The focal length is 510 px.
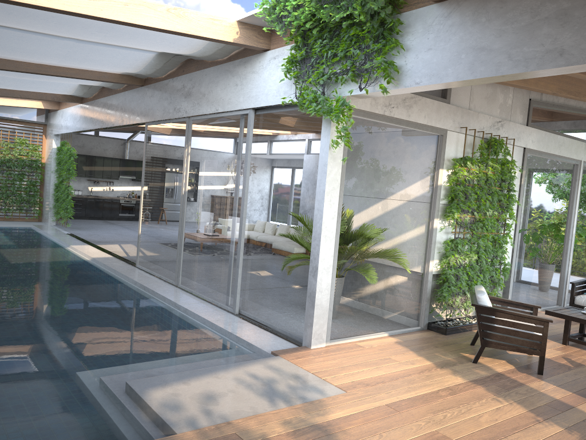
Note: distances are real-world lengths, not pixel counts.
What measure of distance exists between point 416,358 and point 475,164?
279 cm

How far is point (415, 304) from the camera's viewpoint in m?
6.64

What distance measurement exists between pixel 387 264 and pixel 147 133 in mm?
5476

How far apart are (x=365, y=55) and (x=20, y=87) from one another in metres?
9.43

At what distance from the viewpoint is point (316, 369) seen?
491 centimetres

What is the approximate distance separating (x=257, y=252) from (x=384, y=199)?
176 centimetres

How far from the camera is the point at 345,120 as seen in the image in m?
4.86

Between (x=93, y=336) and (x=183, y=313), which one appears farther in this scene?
(x=183, y=313)

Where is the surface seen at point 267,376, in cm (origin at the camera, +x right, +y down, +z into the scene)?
(-23, 143, 464)

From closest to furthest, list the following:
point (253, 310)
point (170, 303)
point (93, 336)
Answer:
1. point (93, 336)
2. point (253, 310)
3. point (170, 303)

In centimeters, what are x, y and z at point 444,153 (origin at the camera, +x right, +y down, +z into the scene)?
(199, -86, 663)

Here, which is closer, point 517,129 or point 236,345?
point 236,345

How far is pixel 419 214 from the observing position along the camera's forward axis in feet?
21.4

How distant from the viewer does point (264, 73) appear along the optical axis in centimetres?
639

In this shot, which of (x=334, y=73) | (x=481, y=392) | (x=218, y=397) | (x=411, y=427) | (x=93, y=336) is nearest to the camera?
(x=411, y=427)

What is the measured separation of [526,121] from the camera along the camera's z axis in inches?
307

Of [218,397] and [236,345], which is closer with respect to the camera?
[218,397]

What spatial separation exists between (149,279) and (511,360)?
18.7 ft

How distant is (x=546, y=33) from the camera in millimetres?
3589

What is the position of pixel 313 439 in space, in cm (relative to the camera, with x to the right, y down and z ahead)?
(14, 152, 353)

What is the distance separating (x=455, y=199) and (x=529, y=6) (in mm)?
3268

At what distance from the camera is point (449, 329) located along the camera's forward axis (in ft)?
21.6

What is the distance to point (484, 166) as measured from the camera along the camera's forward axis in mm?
6892
